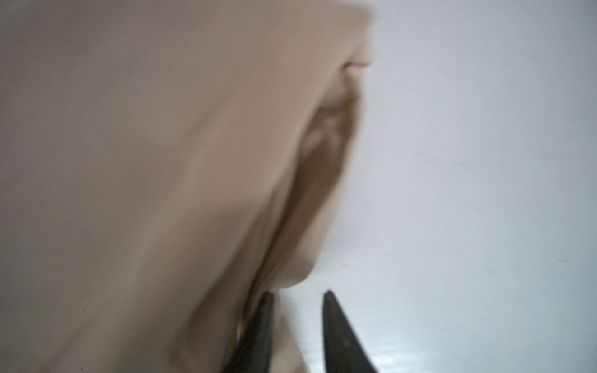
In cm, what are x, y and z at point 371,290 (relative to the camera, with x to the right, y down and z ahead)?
(4.5, 6.2, 12.7)

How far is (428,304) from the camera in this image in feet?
0.429

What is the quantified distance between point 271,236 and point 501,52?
7.75 inches

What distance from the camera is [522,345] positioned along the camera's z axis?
0.136 m

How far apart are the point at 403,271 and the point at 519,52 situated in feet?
0.546

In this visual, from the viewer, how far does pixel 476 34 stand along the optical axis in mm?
145

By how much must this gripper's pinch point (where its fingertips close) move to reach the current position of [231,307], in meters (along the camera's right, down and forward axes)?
(-0.035, 0.013, 0.021)

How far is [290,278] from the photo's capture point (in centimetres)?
12.0

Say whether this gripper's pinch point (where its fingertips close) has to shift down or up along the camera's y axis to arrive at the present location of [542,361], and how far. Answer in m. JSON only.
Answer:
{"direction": "down", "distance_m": 0.059}

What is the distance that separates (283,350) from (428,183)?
0.128 m

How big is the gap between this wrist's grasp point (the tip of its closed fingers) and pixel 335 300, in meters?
0.019

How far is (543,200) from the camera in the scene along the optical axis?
144 millimetres

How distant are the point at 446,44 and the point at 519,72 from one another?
5.8 centimetres

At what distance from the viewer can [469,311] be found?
0.133 meters

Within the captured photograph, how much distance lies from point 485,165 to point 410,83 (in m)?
0.072

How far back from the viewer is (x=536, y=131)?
146 mm

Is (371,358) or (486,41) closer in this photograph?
(371,358)

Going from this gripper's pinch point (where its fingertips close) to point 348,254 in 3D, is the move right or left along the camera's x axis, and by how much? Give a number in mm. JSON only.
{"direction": "right", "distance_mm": 32}

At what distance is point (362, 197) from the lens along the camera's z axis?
0.130 meters

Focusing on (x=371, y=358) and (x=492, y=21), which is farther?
(x=492, y=21)

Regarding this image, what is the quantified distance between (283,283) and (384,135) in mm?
104

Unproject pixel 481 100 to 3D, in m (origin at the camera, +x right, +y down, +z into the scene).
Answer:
(0.125, -0.052, 0.143)

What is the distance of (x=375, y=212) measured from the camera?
0.130 m

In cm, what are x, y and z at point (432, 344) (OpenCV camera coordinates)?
(8.4, 9.4, 13.0)
